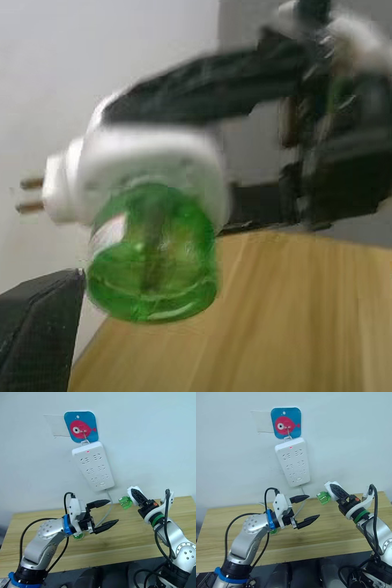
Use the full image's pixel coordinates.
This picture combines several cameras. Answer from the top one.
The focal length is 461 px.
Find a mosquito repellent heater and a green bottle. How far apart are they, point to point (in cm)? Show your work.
Mosquito repellent heater: pixel (145, 174), depth ≈ 13.2 cm
Green bottle: pixel (153, 255), depth ≈ 11.9 cm
Difference across the image ≈ 2.3 cm
Depth difference = 13.2 − 11.9 = 1.3 cm
Distance = √(difference across the image² + depth difference²) = √(2.3² + 1.3²) = 2.6 cm
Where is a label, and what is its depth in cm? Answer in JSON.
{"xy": [109, 234], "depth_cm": 12.1}
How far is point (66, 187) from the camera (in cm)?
14.1
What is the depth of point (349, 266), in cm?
54.5
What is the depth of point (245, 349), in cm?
41.8
